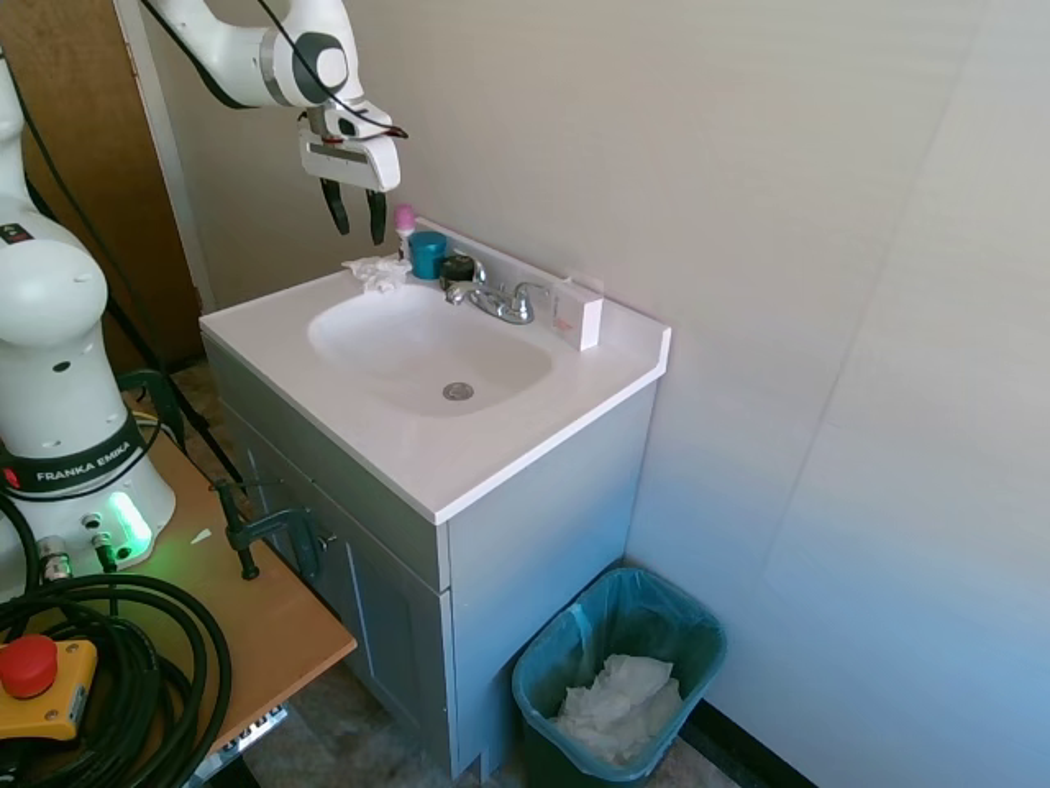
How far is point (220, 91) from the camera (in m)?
0.844
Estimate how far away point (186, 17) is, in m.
0.753
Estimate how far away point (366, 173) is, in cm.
95.4
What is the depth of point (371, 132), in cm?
91.1
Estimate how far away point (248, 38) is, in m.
0.808
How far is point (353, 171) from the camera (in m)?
0.970
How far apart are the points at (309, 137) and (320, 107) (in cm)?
9.5
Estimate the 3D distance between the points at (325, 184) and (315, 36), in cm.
26.3
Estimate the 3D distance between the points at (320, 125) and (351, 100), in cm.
5.8
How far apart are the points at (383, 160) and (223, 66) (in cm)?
22.5
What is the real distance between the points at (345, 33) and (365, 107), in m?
0.096
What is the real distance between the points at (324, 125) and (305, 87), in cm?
11.0
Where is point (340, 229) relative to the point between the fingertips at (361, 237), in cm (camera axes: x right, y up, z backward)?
-3.8, 1.6, -0.9
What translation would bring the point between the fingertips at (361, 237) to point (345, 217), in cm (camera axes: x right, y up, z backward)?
-3.0, 3.5, -1.0
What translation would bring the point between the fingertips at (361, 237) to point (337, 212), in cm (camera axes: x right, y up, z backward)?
-3.9, 3.9, 0.7
